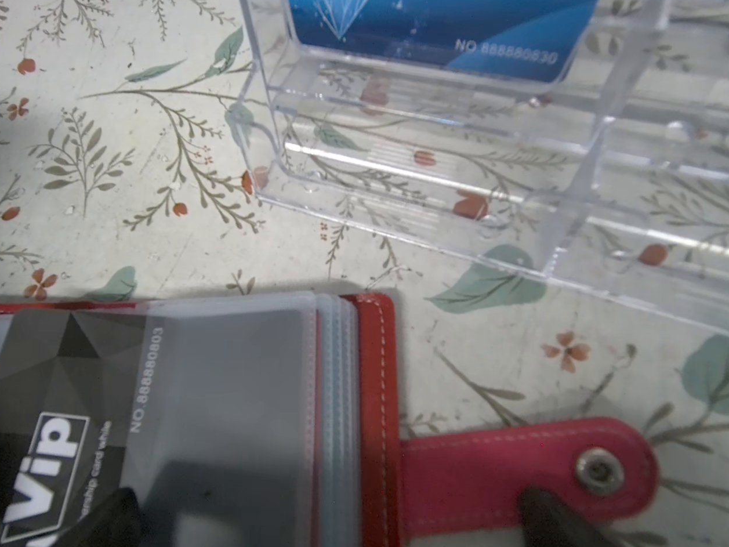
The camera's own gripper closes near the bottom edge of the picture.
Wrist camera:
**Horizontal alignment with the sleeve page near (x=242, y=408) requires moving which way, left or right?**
left

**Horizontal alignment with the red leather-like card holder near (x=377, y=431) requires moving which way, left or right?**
right

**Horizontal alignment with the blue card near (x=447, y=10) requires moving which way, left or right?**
right

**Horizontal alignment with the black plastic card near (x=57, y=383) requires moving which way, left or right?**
left

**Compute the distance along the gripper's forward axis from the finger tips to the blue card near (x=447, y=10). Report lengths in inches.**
Estimated 2.4 inches.

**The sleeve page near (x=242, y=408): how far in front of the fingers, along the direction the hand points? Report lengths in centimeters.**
Looks like 1.5 centimeters.

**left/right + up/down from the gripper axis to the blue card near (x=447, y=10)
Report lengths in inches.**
The gripper should go 1.1 inches to the right and 4.1 inches up.

